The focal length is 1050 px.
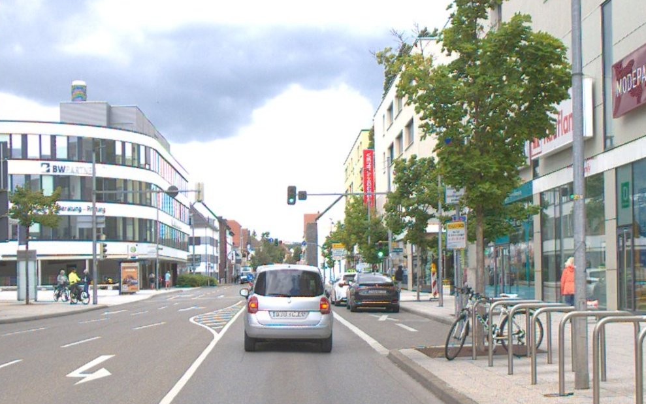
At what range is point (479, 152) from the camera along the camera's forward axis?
1766 centimetres

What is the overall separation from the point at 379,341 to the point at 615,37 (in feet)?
33.6

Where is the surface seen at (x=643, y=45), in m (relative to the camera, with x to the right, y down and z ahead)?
(7.33, -3.39, 24.44)

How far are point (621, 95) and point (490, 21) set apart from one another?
921cm

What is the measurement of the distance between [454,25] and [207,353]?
6953 mm

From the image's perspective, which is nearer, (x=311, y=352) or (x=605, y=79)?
(x=311, y=352)

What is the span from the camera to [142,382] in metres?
14.1

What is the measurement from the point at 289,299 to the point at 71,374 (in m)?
4.58

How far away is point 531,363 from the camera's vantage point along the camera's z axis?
49.4 feet

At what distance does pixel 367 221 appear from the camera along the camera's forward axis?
2647 inches

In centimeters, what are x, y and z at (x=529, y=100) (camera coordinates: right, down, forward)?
(341, -159, 1758)

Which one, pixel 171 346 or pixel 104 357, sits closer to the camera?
pixel 104 357

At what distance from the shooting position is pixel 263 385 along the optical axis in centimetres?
1374

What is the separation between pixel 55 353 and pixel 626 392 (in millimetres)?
11887

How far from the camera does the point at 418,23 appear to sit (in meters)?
18.5

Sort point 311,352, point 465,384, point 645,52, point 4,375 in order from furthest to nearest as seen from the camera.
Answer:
1. point 645,52
2. point 311,352
3. point 4,375
4. point 465,384

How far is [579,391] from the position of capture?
11.9 meters

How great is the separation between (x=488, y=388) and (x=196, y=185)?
1754 inches

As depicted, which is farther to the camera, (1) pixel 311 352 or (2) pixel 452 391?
(1) pixel 311 352

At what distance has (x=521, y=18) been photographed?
16928 mm

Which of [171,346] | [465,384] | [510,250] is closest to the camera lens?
[465,384]

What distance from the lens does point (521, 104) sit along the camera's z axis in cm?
1720

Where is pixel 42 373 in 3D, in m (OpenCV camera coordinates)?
(-4.23, 2.46, 15.71)
